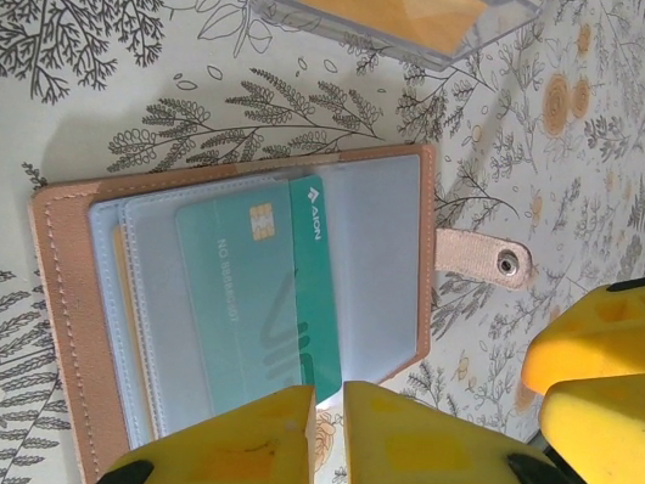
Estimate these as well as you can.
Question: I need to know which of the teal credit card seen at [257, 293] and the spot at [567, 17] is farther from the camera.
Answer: The farther one is the spot at [567, 17].

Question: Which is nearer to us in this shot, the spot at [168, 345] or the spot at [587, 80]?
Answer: The spot at [168, 345] is nearer.

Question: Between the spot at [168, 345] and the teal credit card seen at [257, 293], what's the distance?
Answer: approx 3.2 cm

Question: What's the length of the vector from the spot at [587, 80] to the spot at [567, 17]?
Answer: I get 5.7 cm.

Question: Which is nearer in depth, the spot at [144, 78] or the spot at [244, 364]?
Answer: The spot at [144, 78].

